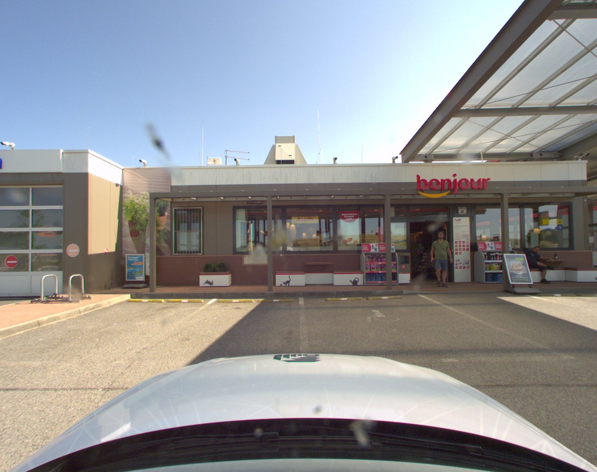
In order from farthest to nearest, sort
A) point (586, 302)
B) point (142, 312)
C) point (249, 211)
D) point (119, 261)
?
point (249, 211) > point (119, 261) > point (586, 302) > point (142, 312)

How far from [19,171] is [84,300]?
483 centimetres

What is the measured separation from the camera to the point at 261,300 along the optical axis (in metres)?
7.77

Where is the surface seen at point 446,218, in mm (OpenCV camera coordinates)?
(5404, -622, 10496)

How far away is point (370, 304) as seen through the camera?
7.19m

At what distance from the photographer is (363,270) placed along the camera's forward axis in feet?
32.1

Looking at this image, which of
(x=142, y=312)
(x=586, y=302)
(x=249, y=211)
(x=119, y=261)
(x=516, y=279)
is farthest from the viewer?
(x=249, y=211)

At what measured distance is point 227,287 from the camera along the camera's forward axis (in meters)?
9.47

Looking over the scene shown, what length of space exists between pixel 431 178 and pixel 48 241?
16.9m

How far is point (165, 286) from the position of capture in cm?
1010

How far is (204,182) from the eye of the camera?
10494 mm

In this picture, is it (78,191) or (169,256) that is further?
(169,256)

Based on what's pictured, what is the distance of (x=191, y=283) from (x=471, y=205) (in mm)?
10669

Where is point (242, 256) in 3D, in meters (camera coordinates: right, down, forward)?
(-2.07, 0.74, 10.28)

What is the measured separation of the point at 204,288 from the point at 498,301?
8.58 m

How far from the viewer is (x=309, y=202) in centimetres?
1050

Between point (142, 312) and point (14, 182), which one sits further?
point (14, 182)

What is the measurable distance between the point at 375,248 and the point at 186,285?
22.7 feet

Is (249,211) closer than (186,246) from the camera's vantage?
No

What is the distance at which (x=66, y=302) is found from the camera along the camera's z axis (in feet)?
22.6

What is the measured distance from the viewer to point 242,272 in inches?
404

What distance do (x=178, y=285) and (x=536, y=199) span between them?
13503 millimetres

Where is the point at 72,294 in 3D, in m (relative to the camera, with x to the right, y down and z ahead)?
(-6.70, 1.72, 8.15)
